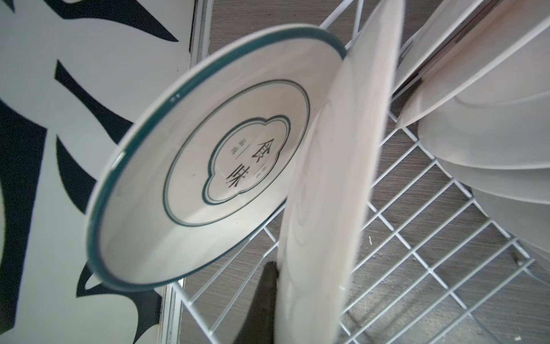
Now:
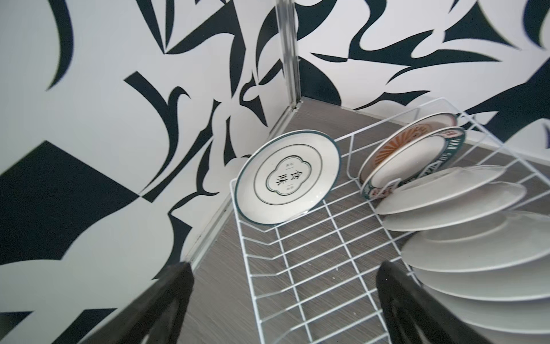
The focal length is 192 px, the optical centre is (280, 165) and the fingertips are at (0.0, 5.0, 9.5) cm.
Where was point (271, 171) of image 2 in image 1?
[203, 183]
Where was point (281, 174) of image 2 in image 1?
[230, 171]
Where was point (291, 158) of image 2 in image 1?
[236, 133]
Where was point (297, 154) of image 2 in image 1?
[245, 117]
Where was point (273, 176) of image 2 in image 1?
[215, 184]
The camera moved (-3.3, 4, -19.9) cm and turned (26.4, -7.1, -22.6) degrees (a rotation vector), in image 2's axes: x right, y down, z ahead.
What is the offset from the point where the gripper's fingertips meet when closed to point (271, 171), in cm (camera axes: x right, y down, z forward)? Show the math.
Match in image 1: (203, 183)
Lens distortion: small
With the camera's turn undone = (203, 183) rotated by (-26.4, 7.1, 22.6) degrees = (202, 246)
Disparity in y = 246 - 171 = 75 px
Pixels from centre = 246 - 165 = 81 px
Depth = (focal length × move down - pixels from centre × move ahead) / disparity = (192 × 4 - 81 × (-19.9)) / 75 = (768 - (-1611.9)) / 75 = 2379.9 / 75 = 31.7 cm
Right of the camera ≈ -1.5 cm
Down from the camera ≈ 0.8 cm
From the fingertips = (right, down, depth) - fingertips = (-1.5, 0.8, 31.7) - (0.0, 5.0, 9.5) = (-1.5, -4.2, 22.2) cm
If I closed now, would that point be between the fingertips? no
